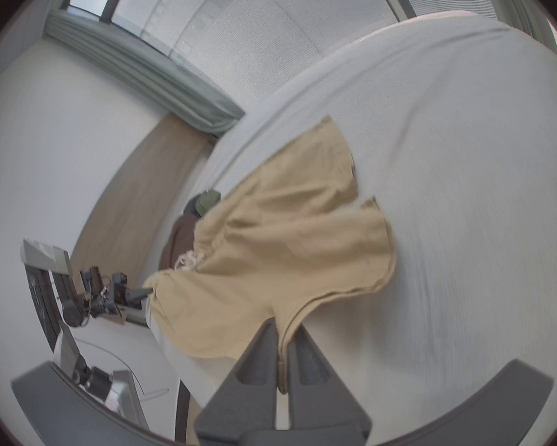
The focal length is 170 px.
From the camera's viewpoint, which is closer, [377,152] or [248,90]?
[377,152]

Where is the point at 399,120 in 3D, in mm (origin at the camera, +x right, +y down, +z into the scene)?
(182, -157, 199)

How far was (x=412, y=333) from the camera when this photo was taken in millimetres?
99

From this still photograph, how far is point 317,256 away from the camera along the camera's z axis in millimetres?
175

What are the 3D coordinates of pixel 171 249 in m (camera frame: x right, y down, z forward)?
(-0.372, 0.088, 0.526)

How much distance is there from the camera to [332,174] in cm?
24.4

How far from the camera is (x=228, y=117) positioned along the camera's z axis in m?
1.171

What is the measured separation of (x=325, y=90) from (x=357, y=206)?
1.448ft

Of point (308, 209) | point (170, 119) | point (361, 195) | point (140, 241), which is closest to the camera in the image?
point (361, 195)

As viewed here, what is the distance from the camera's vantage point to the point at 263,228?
0.219 meters

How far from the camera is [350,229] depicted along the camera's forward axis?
0.154 metres

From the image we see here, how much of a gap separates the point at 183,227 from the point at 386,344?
0.629 meters

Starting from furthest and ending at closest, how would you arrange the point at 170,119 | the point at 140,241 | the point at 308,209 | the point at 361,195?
the point at 170,119
the point at 140,241
the point at 308,209
the point at 361,195

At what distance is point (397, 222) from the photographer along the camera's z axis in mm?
152

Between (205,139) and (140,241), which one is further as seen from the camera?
(205,139)

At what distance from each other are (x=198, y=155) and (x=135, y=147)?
0.456 m

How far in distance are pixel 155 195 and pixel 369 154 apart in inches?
44.29

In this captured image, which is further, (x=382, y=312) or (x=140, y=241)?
(x=140, y=241)

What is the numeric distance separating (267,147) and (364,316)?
18.93 inches

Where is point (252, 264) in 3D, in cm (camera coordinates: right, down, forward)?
(-3.8, 6.0, 23.8)

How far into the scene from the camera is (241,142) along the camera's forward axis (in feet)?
2.392

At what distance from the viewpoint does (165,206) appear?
93.8 cm

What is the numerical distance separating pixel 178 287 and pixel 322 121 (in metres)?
0.452
